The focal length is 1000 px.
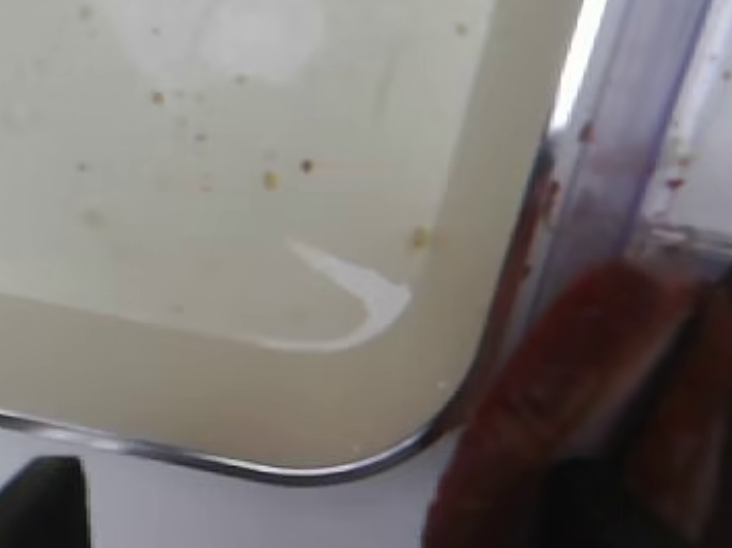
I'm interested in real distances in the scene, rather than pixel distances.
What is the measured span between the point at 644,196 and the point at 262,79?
63 mm

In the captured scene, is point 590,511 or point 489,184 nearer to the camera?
point 590,511

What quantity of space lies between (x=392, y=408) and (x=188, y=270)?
0.041m

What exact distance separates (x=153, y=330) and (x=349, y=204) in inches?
1.58

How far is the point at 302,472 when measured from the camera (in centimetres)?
15.2

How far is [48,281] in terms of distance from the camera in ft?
0.551

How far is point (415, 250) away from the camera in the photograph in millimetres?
164

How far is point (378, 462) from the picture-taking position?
0.498 ft

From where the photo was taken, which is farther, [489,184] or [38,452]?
[38,452]

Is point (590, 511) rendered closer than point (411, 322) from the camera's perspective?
Yes

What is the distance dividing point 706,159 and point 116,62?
93 mm

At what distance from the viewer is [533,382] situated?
0.387 ft

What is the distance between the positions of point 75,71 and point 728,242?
0.106 m

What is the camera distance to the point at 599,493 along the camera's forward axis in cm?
10.7

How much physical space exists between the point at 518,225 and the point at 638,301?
25mm

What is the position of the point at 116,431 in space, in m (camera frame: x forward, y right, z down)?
(0.151, -0.038, 0.024)

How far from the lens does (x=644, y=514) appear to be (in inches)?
4.06

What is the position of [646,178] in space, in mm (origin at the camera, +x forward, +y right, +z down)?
(160, 44, -15)

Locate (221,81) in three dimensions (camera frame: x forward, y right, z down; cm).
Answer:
(15.5, -2.2, -3.0)

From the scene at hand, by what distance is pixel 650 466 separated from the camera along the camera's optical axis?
11.5cm

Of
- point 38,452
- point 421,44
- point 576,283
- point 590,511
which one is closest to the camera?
point 590,511

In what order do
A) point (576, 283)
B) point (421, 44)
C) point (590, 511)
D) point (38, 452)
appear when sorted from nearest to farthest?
point (590, 511)
point (576, 283)
point (421, 44)
point (38, 452)

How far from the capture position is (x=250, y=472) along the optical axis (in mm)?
152
